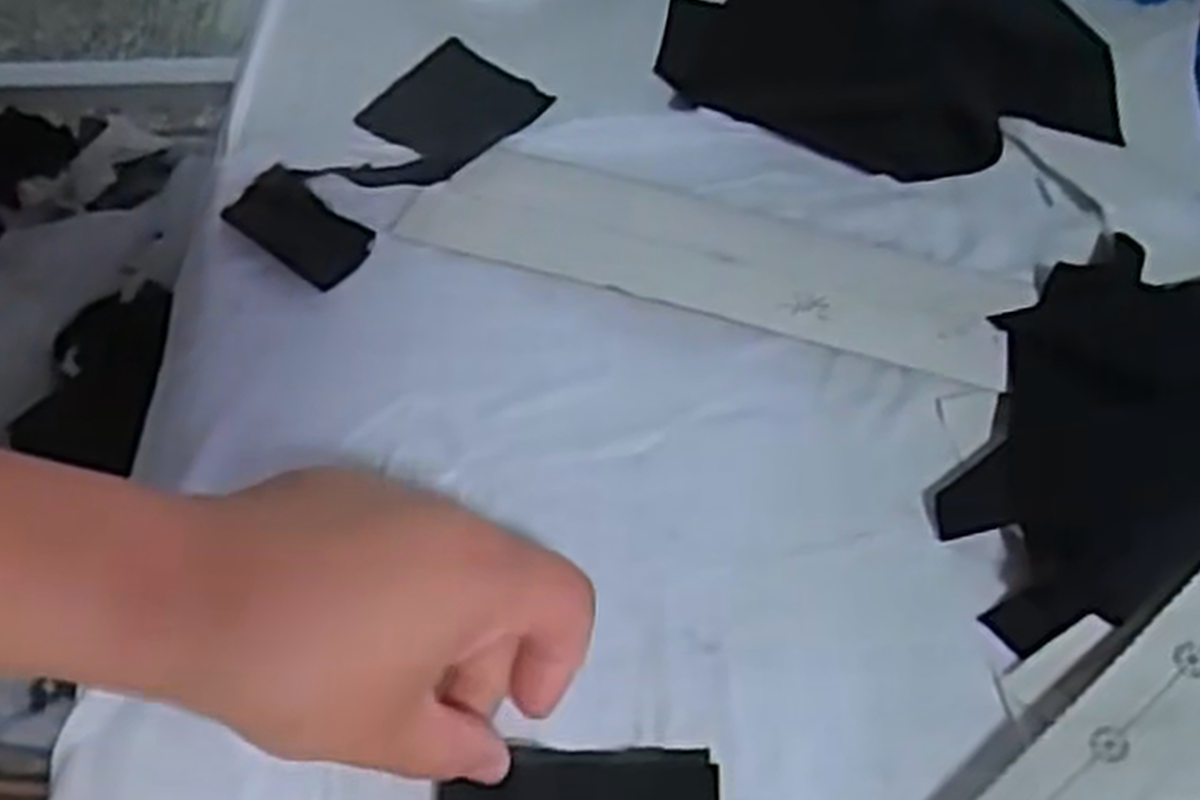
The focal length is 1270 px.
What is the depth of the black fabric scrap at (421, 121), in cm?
50.6
